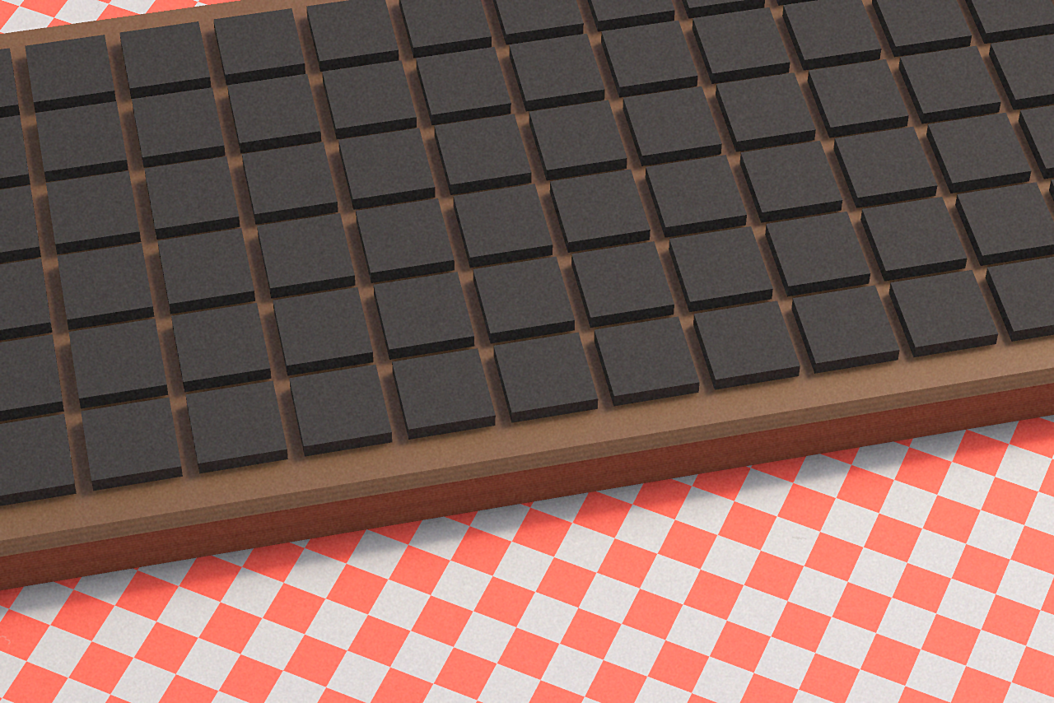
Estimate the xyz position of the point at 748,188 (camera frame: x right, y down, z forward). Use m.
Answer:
(0.043, -0.032, 0.576)

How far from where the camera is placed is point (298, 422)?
0.536 meters

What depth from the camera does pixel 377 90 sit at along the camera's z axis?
0.588 m

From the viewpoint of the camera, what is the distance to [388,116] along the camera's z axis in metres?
0.583

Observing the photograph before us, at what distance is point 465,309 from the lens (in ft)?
1.812

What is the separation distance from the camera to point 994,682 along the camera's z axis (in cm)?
52.1

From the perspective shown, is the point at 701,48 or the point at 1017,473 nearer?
the point at 1017,473

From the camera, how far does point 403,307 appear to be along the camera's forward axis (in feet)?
1.812

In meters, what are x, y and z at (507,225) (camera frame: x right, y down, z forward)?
(-0.004, -0.024, 0.566)

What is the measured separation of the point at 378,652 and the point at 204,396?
57 mm

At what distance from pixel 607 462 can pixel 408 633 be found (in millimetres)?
48

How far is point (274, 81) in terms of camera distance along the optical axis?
58.9cm

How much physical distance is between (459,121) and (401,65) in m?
0.017

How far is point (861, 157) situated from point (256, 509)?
140 mm

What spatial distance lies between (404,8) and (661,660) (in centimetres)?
15.5

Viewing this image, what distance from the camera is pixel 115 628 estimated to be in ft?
1.727

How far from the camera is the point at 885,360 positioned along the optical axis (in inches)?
21.61

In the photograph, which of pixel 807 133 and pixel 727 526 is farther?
pixel 807 133

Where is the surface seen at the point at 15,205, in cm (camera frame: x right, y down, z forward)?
(-9.8, -2.8, 56.7)

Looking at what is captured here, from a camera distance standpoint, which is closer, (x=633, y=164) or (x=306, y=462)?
(x=306, y=462)

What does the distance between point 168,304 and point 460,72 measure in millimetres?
80
